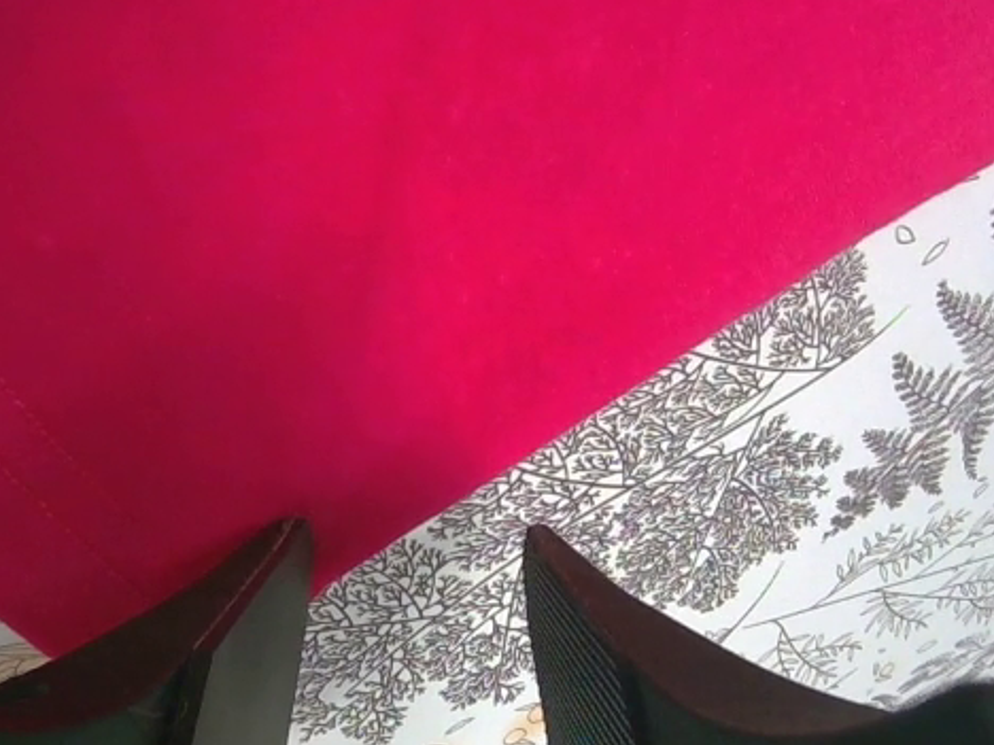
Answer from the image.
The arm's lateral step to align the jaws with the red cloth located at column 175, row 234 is 31 millimetres to the left.
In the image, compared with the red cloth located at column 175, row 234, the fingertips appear lower.
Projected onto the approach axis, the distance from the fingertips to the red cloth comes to 11 millimetres.
